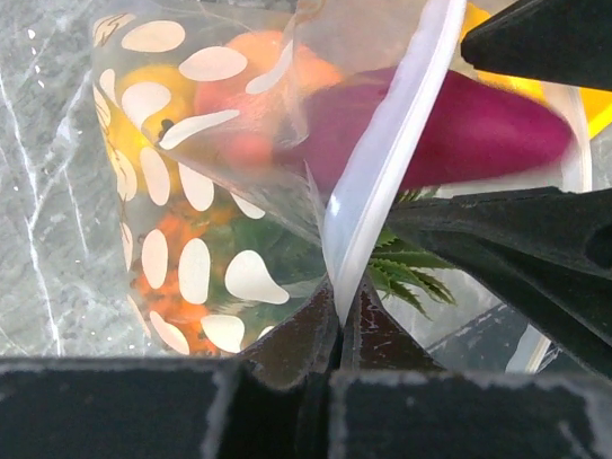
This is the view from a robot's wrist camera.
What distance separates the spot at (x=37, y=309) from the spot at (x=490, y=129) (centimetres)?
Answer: ~31.5 cm
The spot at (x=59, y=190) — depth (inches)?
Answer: ~13.1 in
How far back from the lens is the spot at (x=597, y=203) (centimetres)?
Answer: ~7.9 cm
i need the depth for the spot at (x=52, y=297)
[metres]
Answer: ~0.343 m
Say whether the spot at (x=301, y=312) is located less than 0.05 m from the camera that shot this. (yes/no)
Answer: no
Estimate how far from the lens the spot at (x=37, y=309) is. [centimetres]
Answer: ~34.3 cm
